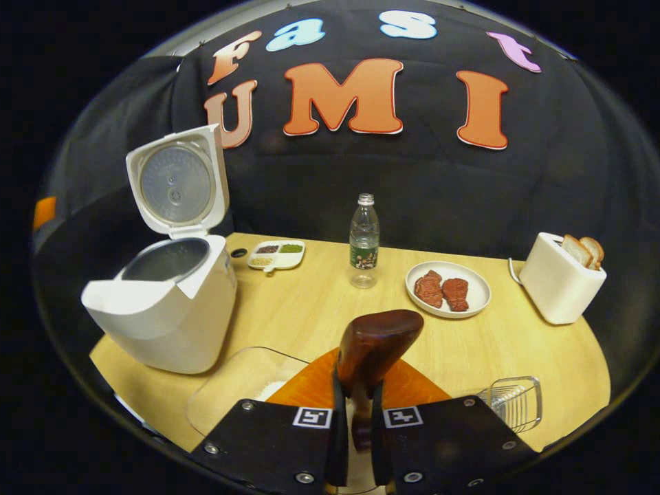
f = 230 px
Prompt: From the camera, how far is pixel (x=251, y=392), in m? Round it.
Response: Depth: 0.24 metres.

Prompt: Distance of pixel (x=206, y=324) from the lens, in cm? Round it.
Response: 27 centimetres, roughly.

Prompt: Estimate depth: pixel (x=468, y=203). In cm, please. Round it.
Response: Looks like 55 centimetres.

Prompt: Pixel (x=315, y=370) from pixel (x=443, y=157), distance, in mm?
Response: They're about 636 millimetres apart.

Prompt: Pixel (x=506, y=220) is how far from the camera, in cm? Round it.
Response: Estimated at 53 centimetres.

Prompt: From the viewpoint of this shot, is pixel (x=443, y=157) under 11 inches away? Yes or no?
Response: No

